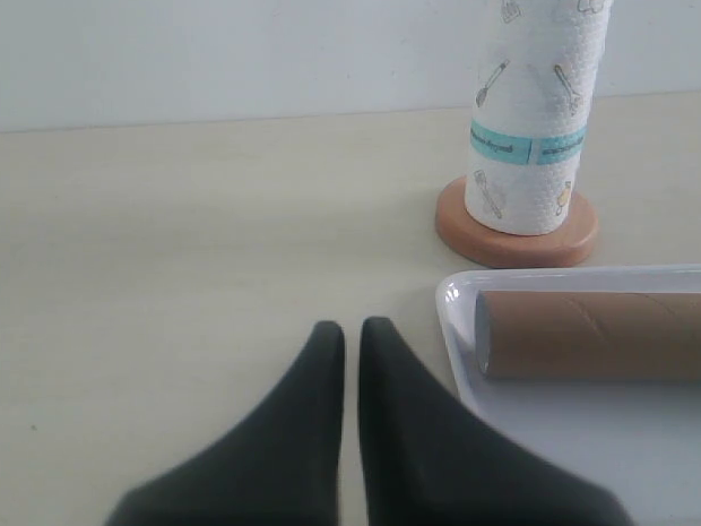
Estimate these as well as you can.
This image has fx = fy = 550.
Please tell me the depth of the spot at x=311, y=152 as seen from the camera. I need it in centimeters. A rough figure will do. I'd estimate 59 centimeters.
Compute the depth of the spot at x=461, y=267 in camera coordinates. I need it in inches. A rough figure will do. That's 17 inches.
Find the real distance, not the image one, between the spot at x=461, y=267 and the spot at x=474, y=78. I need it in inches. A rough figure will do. Best guess: 13 inches.
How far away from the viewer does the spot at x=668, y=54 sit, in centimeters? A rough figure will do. It's roughly 67 centimeters from the lens.
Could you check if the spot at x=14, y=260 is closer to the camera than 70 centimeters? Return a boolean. true
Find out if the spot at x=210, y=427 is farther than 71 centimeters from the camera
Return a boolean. false
